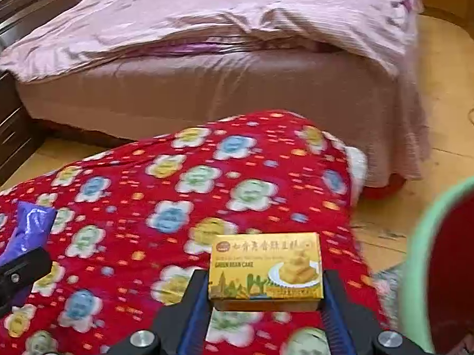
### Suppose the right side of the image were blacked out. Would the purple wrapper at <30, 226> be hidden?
no

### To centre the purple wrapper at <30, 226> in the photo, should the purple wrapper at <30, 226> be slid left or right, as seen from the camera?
right

